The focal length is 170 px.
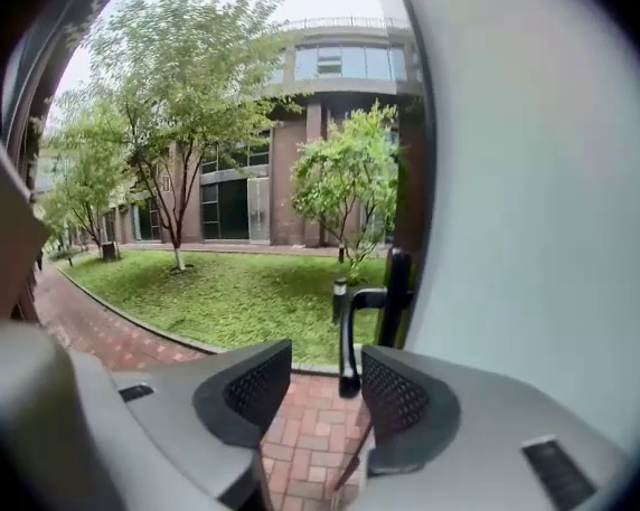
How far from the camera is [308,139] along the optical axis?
4.86 m

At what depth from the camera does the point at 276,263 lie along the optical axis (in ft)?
13.13

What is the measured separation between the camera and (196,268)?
3.38 meters

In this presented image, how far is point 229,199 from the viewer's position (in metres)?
6.10

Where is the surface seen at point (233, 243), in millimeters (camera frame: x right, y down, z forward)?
(-3509, -514, 6399)

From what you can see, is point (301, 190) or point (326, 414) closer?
point (326, 414)

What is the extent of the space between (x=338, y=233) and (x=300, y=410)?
2353 millimetres

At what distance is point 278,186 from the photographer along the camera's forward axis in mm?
5710

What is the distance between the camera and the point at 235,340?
148.5 centimetres

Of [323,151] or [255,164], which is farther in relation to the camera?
[255,164]

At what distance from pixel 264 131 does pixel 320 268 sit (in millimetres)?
5481

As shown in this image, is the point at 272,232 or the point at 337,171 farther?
the point at 272,232

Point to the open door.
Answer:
(526, 202)

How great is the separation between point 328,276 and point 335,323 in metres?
1.46

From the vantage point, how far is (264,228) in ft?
20.33

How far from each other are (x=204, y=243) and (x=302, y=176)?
6181mm

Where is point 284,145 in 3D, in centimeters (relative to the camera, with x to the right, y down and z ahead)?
(-125.7, -385.9, 530.0)

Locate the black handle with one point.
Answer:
[348, 337]

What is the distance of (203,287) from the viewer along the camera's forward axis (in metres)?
2.56
